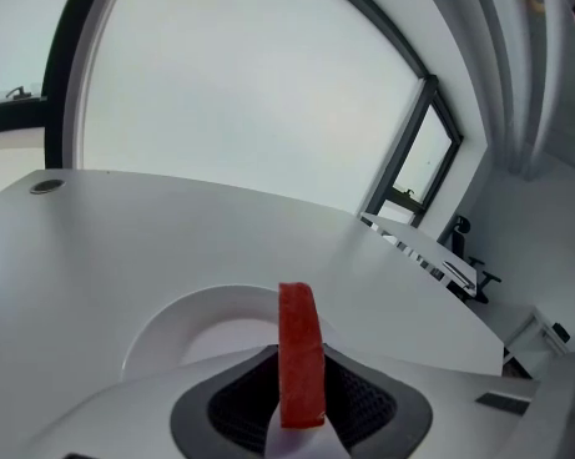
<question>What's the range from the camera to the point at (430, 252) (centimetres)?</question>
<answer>74.7 centimetres</answer>
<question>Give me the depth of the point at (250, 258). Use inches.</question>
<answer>9.8 inches</answer>
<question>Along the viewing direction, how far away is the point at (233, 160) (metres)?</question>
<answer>0.786 metres</answer>
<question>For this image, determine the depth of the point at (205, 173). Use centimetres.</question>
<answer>75.9 centimetres</answer>
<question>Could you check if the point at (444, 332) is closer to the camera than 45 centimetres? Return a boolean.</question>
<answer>True</answer>
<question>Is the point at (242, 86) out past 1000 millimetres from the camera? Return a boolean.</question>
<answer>False</answer>
